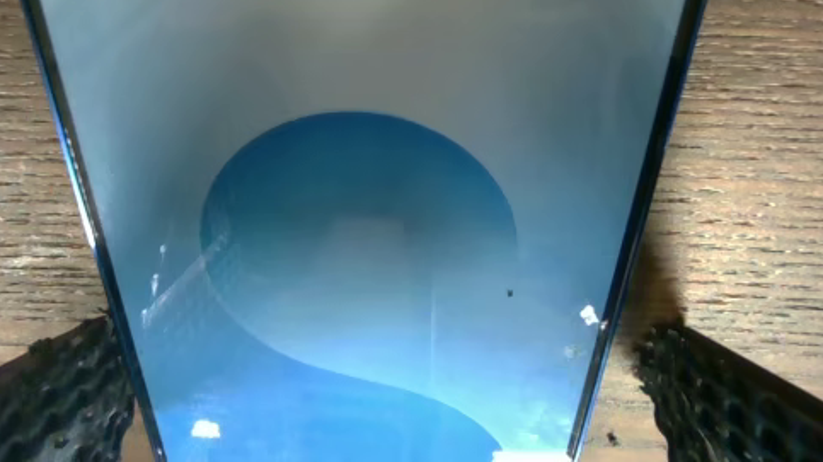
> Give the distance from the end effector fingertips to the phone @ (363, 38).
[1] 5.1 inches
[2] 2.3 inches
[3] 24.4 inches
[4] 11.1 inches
2
